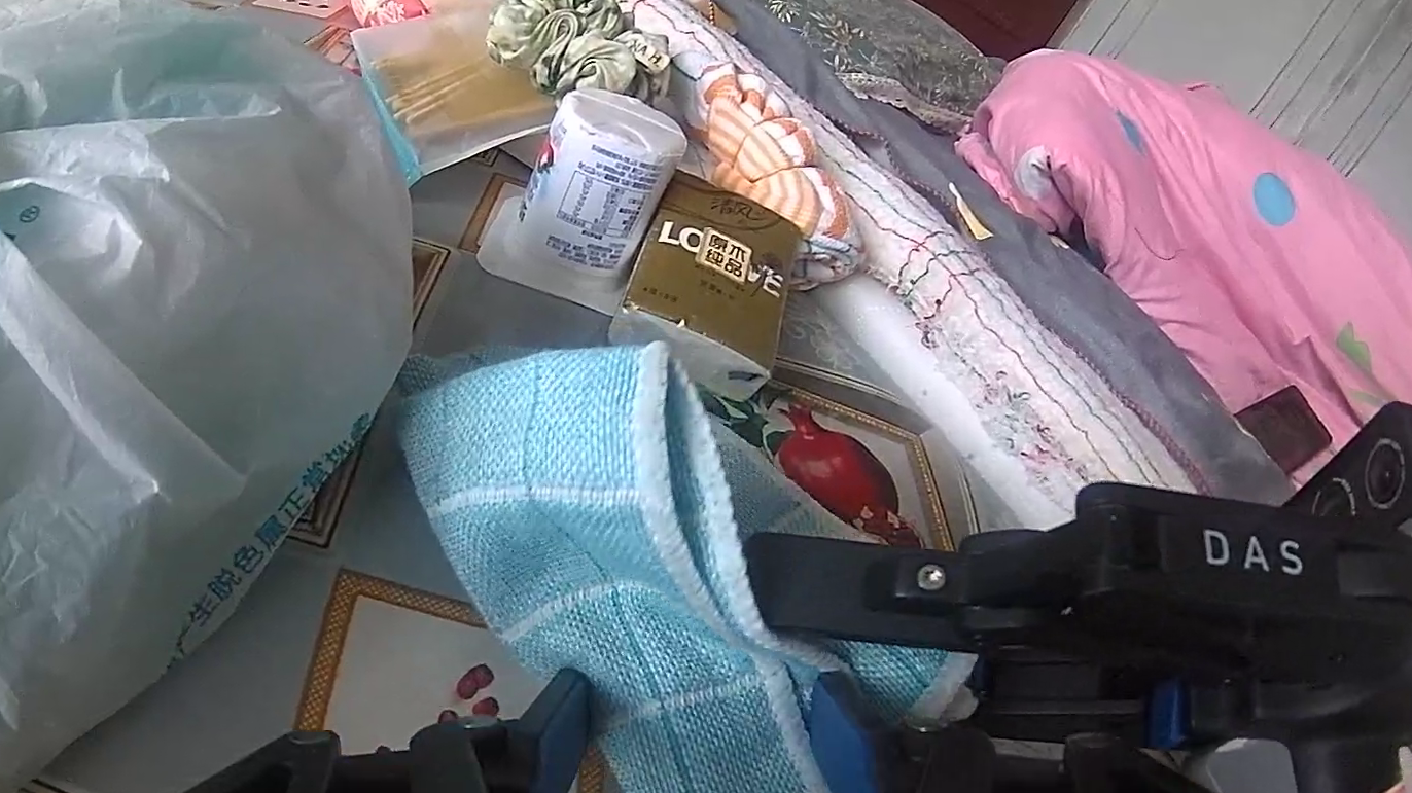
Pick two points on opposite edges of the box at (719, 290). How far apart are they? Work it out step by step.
True size ≈ 5.3 cm
Opposite edges: (638, 257), (782, 317)
Apparent size = √((782 − 638)² + (317 − 257)²) = 156 px
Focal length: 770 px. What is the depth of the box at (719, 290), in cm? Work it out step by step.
Distance = focal length × true size / apparent size = 770 × 5.3 / 156 = 26.2 cm
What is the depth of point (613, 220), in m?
0.25
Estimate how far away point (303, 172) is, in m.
0.12
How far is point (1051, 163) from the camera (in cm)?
50.0
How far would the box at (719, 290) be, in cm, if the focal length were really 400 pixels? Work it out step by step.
Distance = focal length × true size / apparent size = 400 × 5.3 / 156 = 13.6 cm
